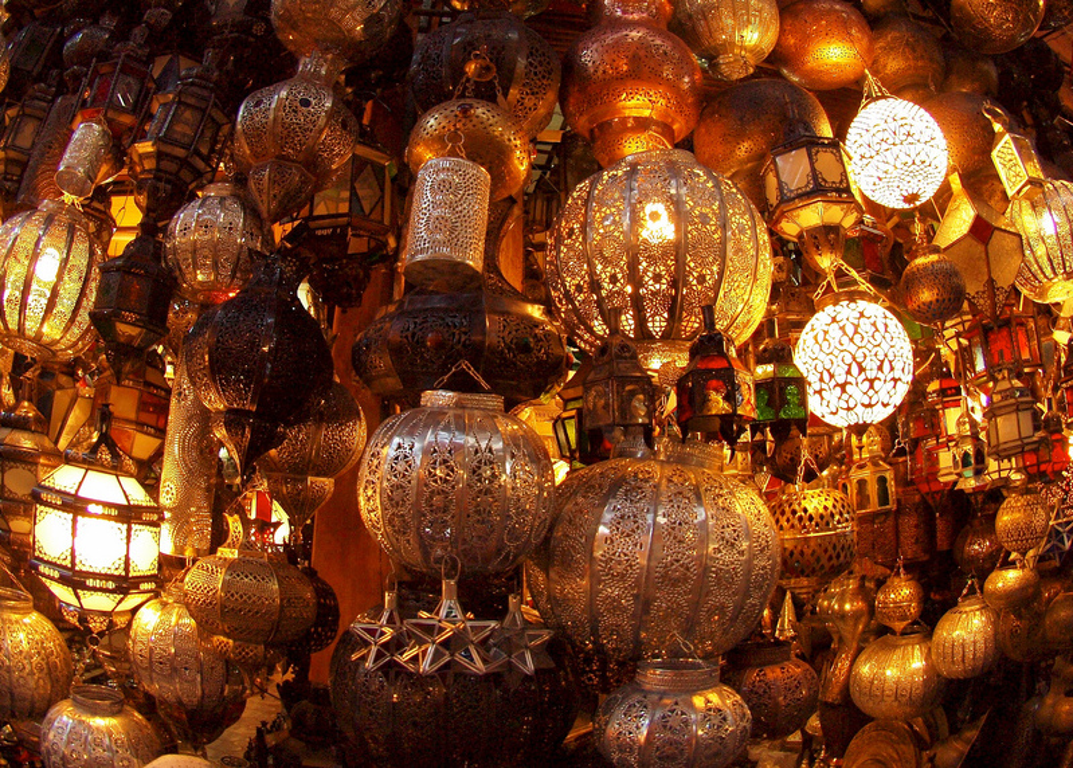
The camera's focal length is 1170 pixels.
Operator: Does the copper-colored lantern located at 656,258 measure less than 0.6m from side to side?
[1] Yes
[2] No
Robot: 1
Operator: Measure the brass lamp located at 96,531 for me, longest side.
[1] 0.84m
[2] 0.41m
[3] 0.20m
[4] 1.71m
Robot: 2
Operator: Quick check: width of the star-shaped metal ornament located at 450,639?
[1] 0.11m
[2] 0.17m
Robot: 2
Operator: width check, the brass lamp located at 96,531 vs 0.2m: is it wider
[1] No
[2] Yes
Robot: 2
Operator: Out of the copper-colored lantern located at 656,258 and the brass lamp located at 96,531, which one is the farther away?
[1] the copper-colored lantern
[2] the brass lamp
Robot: 2
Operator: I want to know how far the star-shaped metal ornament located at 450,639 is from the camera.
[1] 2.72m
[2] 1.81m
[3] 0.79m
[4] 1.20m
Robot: 2
